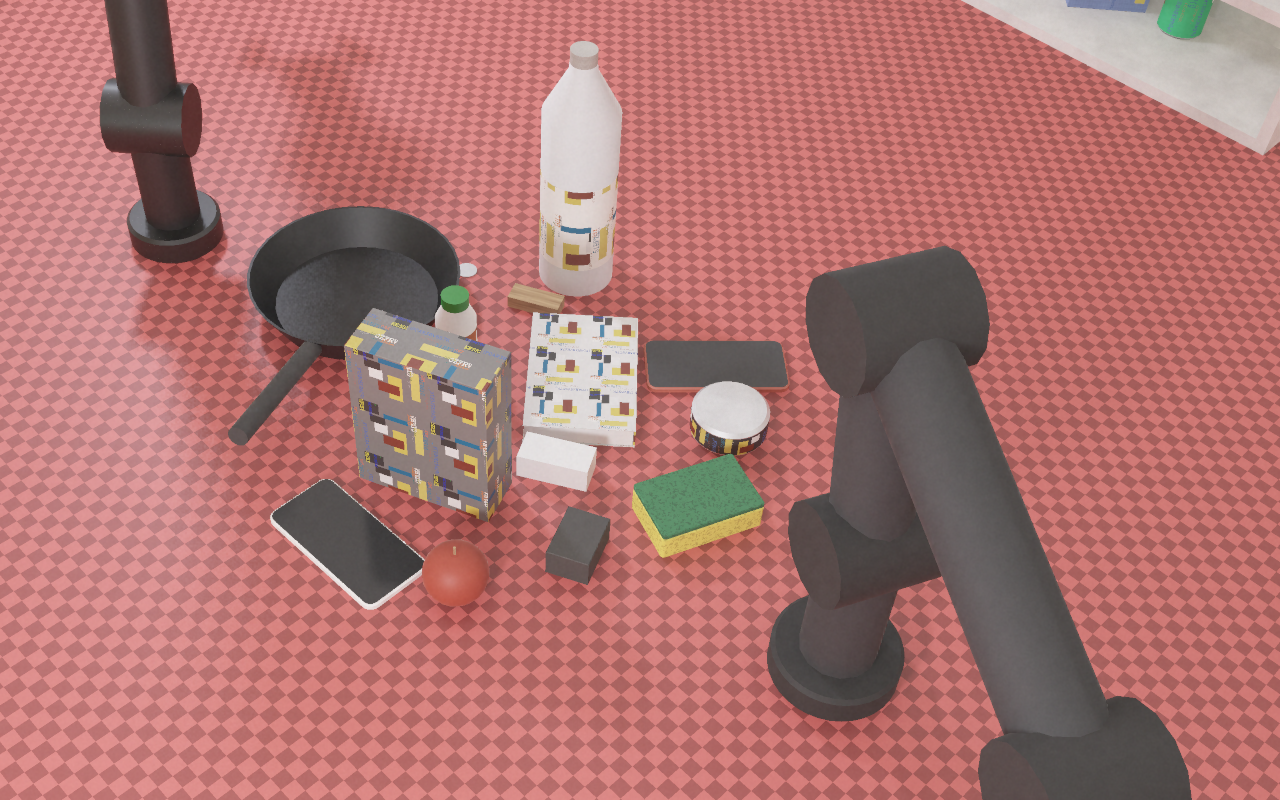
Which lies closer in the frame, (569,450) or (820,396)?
(569,450)

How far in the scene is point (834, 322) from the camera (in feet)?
3.577

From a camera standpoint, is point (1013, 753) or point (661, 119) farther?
point (661, 119)

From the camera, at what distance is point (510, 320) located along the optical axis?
66.49 inches

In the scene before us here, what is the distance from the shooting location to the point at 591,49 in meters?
1.530

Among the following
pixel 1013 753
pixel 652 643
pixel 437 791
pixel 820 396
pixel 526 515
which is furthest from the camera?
pixel 820 396

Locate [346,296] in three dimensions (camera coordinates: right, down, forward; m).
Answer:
(-0.341, -0.120, 1.694)

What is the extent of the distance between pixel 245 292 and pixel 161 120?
8.55 inches

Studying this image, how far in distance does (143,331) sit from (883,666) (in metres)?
0.897

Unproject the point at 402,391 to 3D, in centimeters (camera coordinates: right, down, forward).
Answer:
(-22.6, -0.8, 138.8)

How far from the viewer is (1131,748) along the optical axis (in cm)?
97.3

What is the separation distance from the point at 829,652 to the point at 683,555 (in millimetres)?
212

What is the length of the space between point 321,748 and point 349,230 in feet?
2.254

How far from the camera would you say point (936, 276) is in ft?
3.536

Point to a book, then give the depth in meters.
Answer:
(582,379), 1.594 meters

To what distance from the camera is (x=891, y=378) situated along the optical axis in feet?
3.510

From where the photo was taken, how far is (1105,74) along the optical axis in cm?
212.2

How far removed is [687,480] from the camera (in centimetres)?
149.0

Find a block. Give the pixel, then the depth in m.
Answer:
(535, 300), 1.693 m
